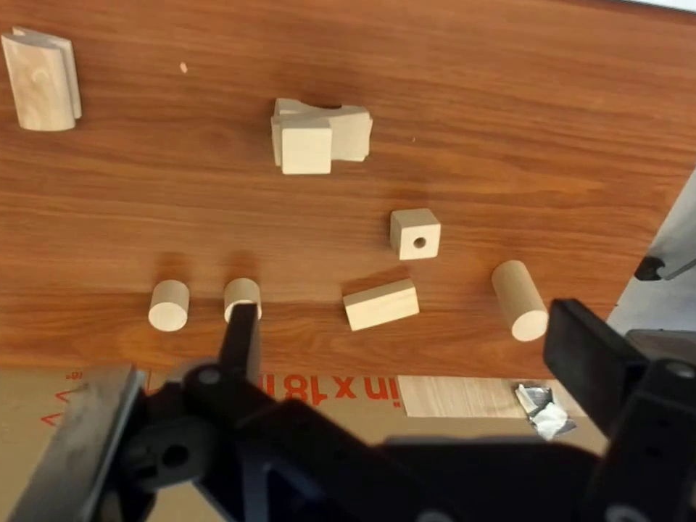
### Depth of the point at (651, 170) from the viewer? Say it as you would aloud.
forty-five centimetres

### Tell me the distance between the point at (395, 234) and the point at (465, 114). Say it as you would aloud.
ten centimetres

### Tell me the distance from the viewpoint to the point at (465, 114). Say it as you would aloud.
thirty-nine centimetres

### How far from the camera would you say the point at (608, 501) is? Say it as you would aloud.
seven centimetres

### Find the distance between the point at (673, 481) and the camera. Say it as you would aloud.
eight centimetres

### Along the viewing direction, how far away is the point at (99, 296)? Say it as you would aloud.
forty-two centimetres

